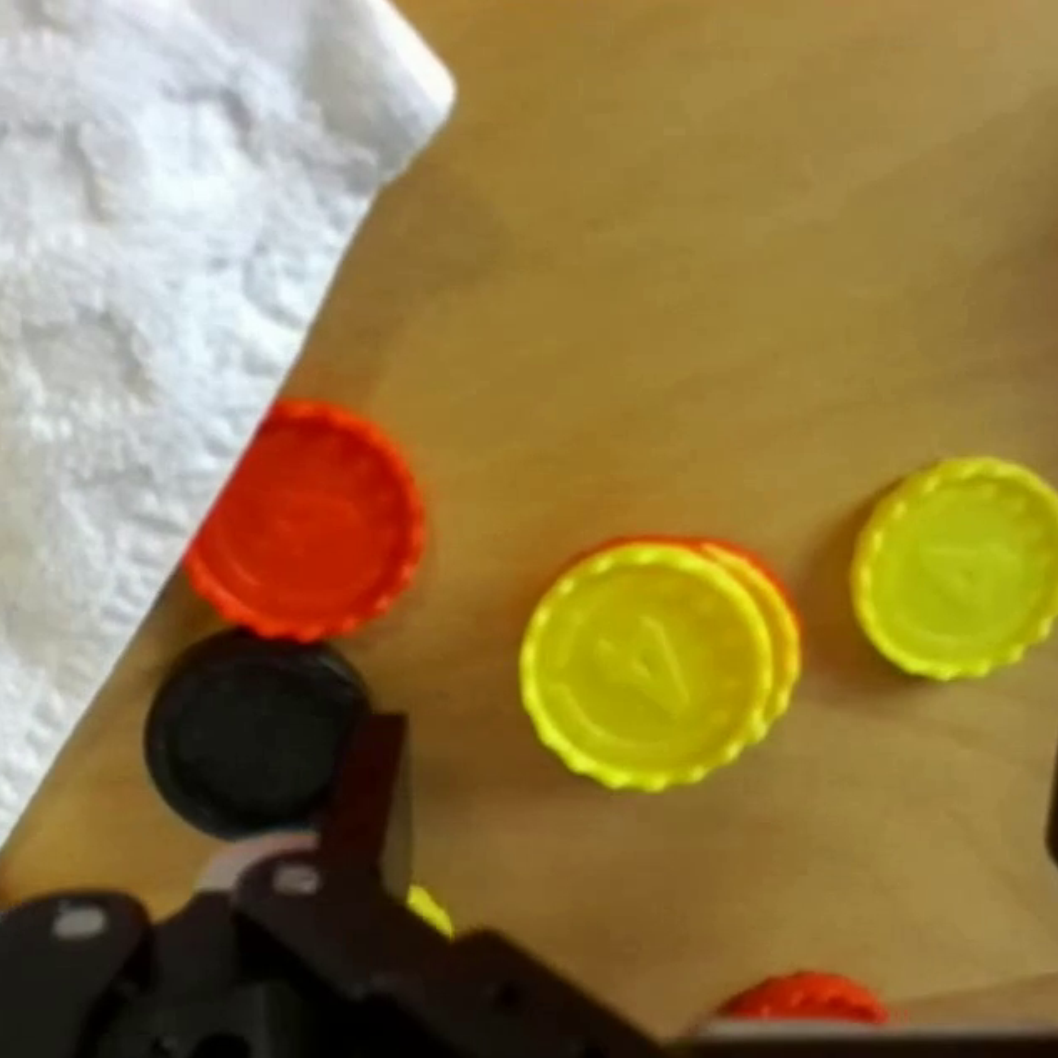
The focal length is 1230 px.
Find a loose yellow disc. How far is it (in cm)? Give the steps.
Location: (966, 570)
Edge pixels: (965, 457), (965, 679)
Size in pixels = 679 - 457 = 222 px
Real size ~ 3.3 cm
Distance from the camera = focal length * real size / size in pixels = 1230 * 3.3 / 222 = 18.3 cm
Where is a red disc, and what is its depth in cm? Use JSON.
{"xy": [310, 520], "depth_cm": 15.8}
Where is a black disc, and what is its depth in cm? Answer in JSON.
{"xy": [253, 734], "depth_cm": 16.9}
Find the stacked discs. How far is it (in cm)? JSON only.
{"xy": [651, 664], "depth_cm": 15.5}
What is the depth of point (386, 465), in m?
0.15
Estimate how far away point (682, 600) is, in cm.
15.3
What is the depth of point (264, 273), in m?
0.13
